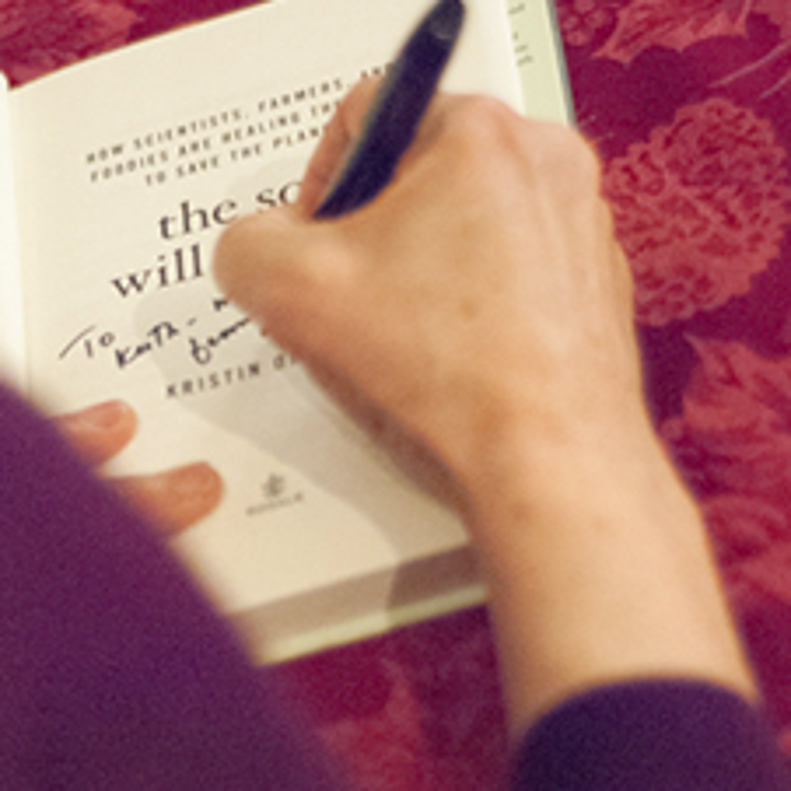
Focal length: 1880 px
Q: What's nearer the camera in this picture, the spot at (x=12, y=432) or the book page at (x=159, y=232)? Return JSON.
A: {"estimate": "spot at (x=12, y=432)"}
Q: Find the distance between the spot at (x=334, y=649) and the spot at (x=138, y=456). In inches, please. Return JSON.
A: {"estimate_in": 3.7}
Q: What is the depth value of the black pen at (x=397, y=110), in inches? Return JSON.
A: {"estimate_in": 24.0}
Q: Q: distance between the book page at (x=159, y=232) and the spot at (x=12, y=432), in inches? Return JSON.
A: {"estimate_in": 9.7}
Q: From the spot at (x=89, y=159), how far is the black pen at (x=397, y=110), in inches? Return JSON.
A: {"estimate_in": 5.8}
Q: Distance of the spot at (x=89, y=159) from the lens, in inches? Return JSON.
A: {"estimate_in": 28.0}
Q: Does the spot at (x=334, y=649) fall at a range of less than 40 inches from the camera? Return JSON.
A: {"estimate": true}
